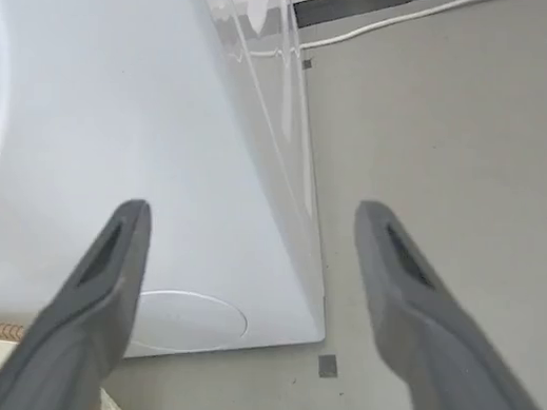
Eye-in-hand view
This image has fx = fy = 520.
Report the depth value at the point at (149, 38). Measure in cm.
21.4 cm
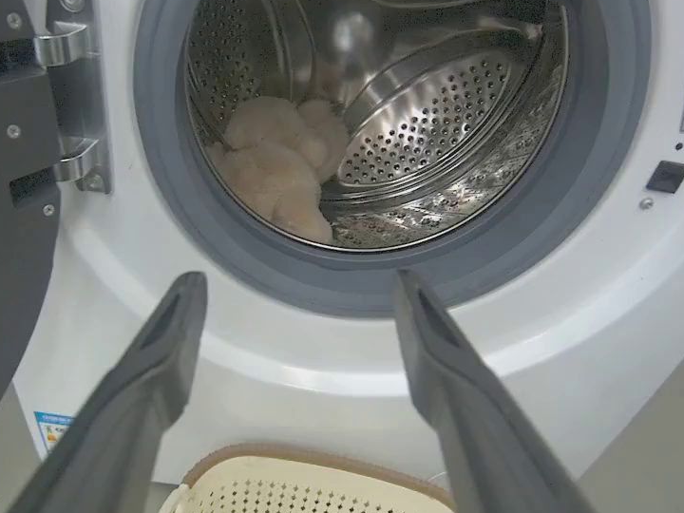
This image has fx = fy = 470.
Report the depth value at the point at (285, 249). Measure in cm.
44.2 cm
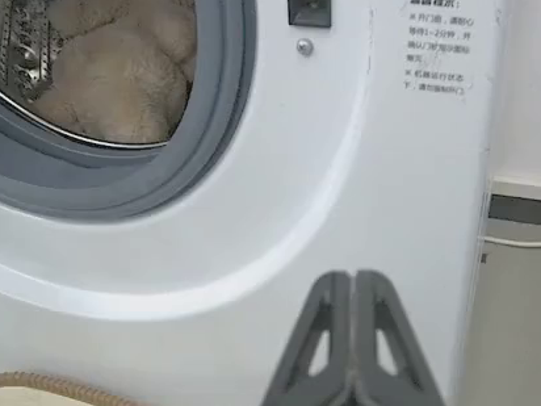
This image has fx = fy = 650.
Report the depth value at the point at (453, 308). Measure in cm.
37.5 cm
